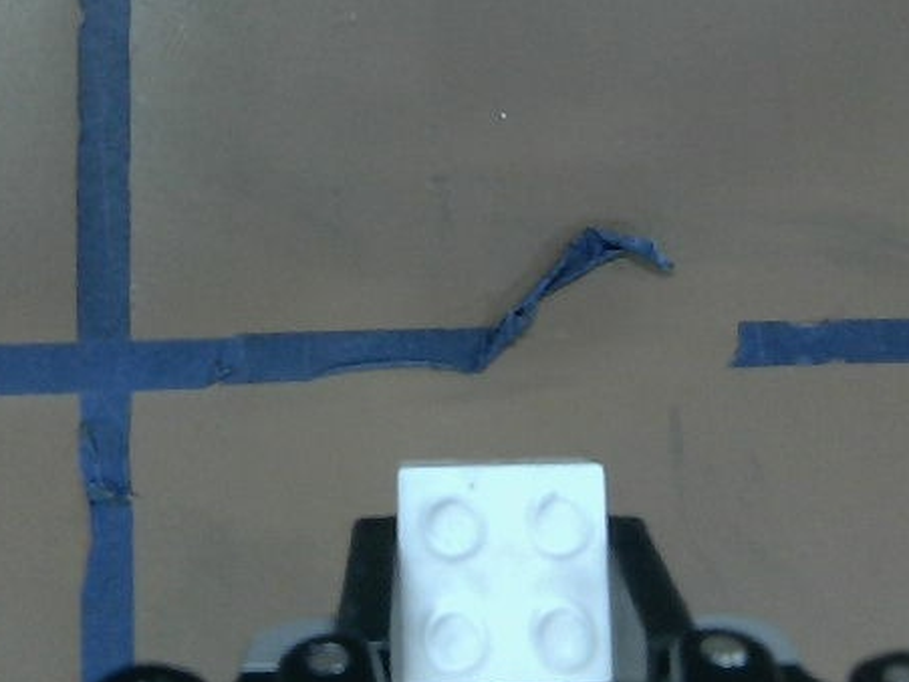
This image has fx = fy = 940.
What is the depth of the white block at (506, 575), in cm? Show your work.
Real size ≈ 3.1 cm
Edge pixels: (398, 578), (607, 573)
Size in the image = √((607 − 398)² + (578 − 573)²) = 209 px
Depth = focal length × real size / size in the image = 940 × 3.1 / 209 = 13.9 cm
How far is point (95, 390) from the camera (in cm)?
18.7
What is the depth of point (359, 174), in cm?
19.7
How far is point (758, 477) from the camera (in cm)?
20.9
